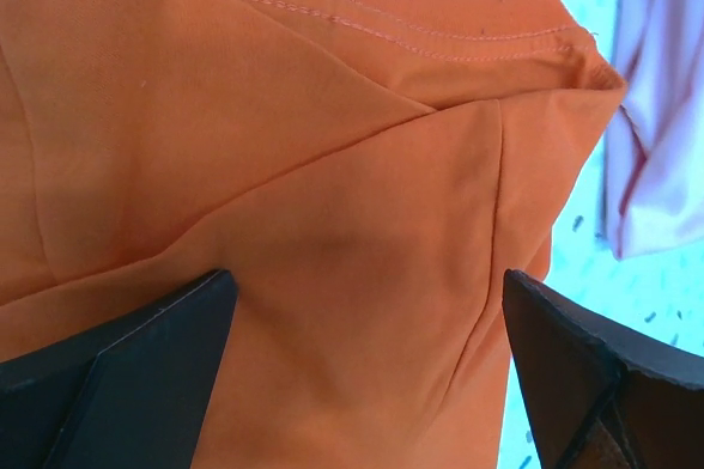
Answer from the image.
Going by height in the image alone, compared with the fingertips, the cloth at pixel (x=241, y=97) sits higher.
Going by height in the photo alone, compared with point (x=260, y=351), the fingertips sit higher.
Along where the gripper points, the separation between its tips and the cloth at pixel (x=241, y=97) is 29 mm.
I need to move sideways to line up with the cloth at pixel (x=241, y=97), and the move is 34 mm to the left.
